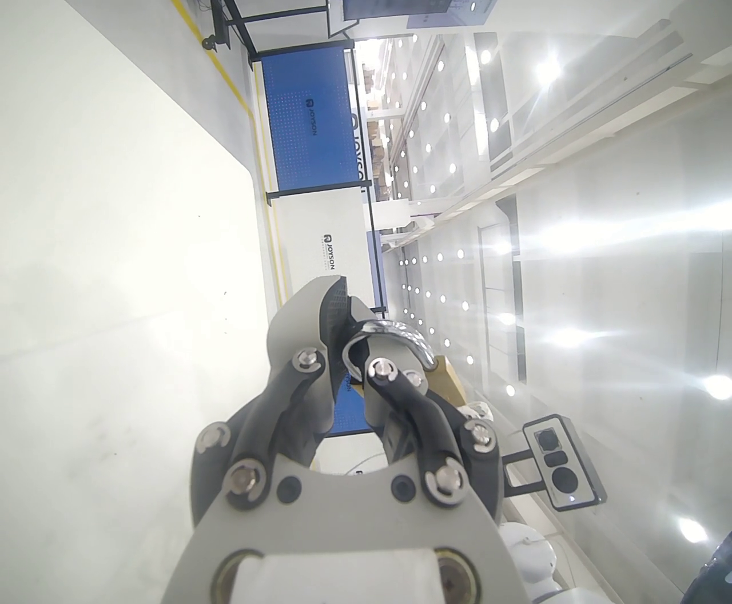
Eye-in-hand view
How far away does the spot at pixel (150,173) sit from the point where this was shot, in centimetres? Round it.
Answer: 30 cm or so.
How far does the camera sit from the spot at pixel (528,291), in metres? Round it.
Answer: 4.12 m or so.
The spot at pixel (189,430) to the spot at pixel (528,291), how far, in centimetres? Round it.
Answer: Roughly 477 cm in a straight line.
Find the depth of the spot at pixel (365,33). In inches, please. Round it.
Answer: Close to 97 in.
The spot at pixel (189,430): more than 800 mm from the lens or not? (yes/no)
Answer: No
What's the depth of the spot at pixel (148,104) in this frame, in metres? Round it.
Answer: It's roughly 0.30 m from the lens.
